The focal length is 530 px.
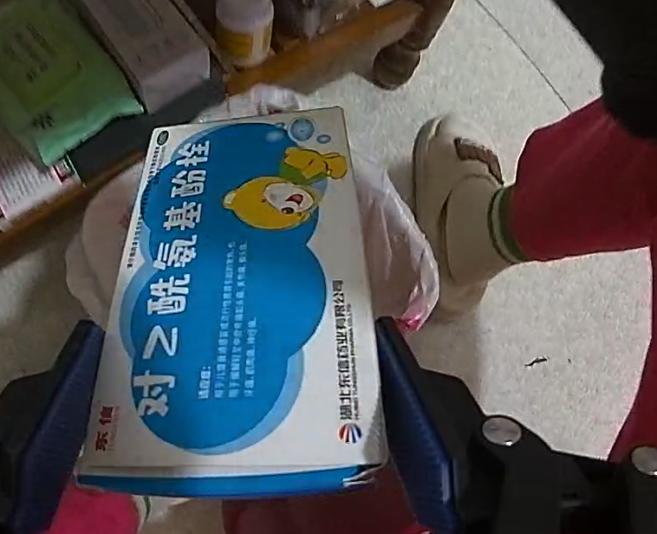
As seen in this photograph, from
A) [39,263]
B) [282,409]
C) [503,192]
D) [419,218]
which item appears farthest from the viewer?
[419,218]

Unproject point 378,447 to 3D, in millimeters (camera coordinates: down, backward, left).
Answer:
(33, -92, -10)

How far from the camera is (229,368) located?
102mm

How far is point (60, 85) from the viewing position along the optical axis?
360 millimetres

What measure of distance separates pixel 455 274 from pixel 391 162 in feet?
0.56

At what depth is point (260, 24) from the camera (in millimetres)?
400

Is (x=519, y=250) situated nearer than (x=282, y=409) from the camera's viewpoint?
No

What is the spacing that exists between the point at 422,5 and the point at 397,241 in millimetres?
273

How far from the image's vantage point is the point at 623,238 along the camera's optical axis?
388 mm

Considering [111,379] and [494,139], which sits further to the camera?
[494,139]

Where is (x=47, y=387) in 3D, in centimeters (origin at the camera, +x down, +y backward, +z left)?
(2.3, -8.3, 4.8)

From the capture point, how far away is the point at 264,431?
0.09m

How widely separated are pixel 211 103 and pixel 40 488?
0.40m

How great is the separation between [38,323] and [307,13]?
0.44 metres

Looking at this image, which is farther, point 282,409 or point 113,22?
point 113,22

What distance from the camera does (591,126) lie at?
381 mm

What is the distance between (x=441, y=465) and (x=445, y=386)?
0.78 inches

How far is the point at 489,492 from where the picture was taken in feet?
0.24

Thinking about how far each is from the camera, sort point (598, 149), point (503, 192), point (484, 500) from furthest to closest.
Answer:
point (503, 192)
point (598, 149)
point (484, 500)

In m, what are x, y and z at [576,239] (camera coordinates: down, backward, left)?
(-0.017, -0.428, -0.217)

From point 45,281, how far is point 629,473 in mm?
603

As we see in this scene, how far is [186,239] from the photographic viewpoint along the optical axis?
124mm

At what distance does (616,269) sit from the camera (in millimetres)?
706
